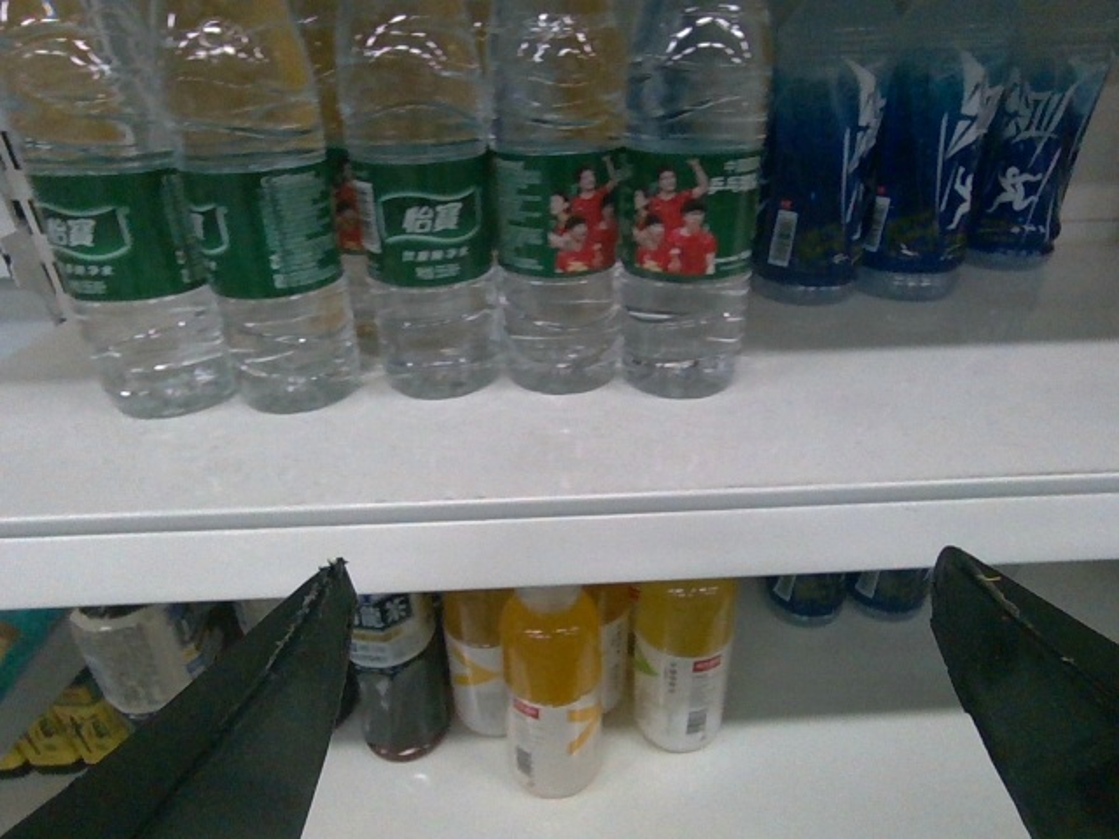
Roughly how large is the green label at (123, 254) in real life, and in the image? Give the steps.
True span ≈ 5.2 cm
Edges: (104, 175), (135, 299)
Span in the image = √((135 - 104)² + (299 - 175)²) = 128 px
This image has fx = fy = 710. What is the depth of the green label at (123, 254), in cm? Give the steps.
Depth = focal length × true span / span in the image = 710 × 5.2 / 128 = 28.8 cm
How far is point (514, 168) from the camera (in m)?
0.303
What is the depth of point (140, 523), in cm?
27.6
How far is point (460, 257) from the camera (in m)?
0.320
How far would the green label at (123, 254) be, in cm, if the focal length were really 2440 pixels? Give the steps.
Depth = focal length × true span / span in the image = 2440 × 5.2 / 128 = 99.1 cm
